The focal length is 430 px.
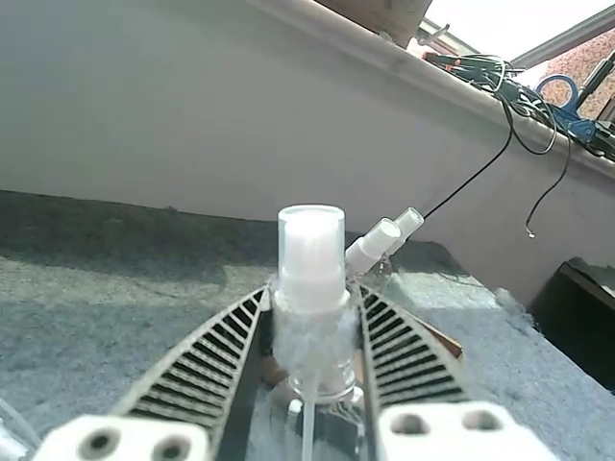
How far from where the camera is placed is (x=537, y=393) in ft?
1.593

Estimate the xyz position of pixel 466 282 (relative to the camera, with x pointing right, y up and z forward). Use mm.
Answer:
(249, -85, 680)

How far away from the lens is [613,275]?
3.543ft

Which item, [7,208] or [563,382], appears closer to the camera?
[7,208]

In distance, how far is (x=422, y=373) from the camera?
93 millimetres

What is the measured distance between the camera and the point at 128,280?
395 mm

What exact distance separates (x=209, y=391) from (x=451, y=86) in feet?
1.955

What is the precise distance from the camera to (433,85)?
58.3cm

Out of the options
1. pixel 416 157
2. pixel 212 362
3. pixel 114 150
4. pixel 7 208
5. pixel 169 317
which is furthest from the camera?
pixel 416 157

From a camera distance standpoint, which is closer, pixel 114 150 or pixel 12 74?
pixel 12 74

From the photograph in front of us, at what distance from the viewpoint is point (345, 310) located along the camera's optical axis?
121 millimetres

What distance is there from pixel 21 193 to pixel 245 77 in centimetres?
26.5

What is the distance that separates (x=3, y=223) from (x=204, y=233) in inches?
7.67

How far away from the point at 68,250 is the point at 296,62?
1.022ft

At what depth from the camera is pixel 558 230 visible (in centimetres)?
95.3

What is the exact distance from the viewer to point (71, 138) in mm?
457

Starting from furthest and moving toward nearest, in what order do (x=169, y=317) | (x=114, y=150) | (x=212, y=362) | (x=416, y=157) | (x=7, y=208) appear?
(x=416, y=157), (x=114, y=150), (x=7, y=208), (x=169, y=317), (x=212, y=362)

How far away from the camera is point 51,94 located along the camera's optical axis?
1.406 ft

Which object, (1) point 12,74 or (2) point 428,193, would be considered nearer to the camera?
(1) point 12,74

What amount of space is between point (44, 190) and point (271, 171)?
0.847 feet

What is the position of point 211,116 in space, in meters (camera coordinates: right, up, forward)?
(-0.109, 0.128, 0.498)

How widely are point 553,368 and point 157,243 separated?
1.652 ft

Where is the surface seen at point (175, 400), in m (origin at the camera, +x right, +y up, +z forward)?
(-0.026, -0.034, 0.087)
